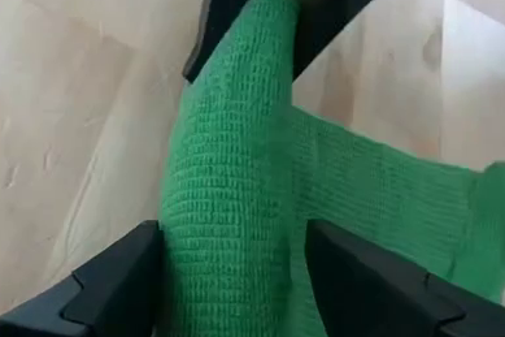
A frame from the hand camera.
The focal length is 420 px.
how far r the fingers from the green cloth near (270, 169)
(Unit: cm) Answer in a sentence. Measured at the fingertips, my distance to the green cloth near (270, 169) is 2.1 centimeters.
